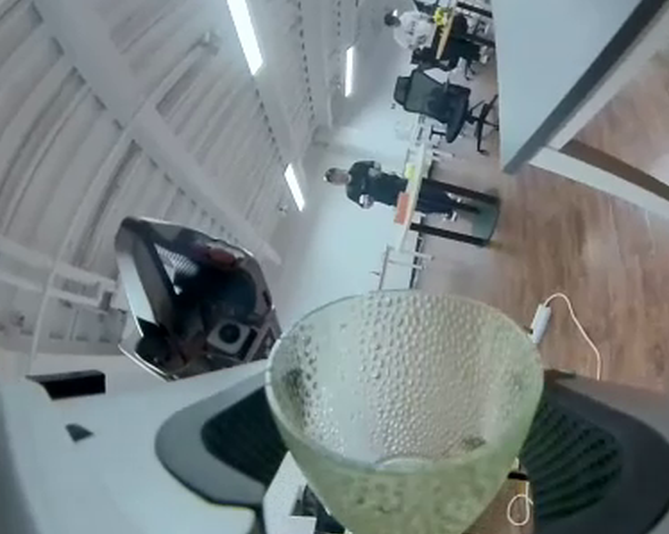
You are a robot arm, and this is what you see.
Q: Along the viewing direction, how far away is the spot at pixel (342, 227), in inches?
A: 195.8
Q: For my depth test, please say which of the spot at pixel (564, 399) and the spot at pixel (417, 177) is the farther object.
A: spot at pixel (417, 177)
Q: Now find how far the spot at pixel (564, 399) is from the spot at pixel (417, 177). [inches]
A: 80.2
